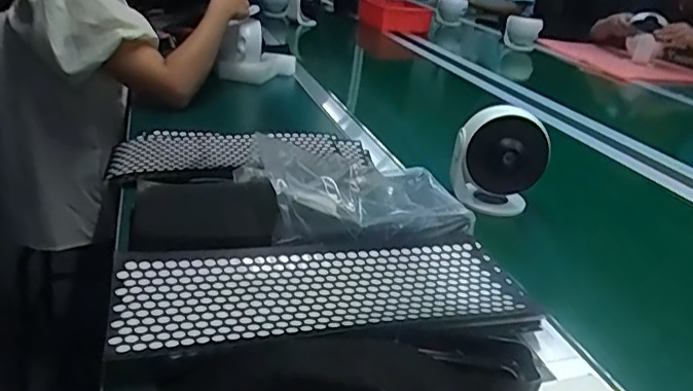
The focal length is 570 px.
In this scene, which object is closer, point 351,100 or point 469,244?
point 469,244

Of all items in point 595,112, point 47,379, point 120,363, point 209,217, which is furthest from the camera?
point 595,112

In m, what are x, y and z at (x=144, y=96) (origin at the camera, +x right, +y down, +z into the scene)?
(-0.374, -0.184, 1.065)

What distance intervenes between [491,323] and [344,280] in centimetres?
13.7

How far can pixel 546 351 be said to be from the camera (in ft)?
1.658

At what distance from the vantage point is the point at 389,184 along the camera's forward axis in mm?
710

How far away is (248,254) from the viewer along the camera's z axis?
54.8 cm

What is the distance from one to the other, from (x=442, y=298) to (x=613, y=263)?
41.0cm

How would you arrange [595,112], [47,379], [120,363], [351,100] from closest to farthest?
1. [120,363]
2. [47,379]
3. [595,112]
4. [351,100]

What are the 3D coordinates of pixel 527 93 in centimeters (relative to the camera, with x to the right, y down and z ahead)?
(62.6, -35.3, 198.2)

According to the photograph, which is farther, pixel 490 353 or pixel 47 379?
pixel 47 379

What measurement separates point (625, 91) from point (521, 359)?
1.506 metres

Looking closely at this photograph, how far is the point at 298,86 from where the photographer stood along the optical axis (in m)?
1.281

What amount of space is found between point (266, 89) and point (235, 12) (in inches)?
8.02

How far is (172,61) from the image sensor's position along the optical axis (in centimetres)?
100.7

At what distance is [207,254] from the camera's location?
537 millimetres

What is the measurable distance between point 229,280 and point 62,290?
130.6cm

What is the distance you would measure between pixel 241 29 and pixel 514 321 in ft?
2.702

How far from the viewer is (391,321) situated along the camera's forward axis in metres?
0.477

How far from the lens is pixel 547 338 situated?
0.512 metres

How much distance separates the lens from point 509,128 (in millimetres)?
718

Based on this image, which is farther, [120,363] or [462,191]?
[462,191]

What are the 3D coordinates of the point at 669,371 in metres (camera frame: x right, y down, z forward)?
(0.278, 0.151, 0.493)
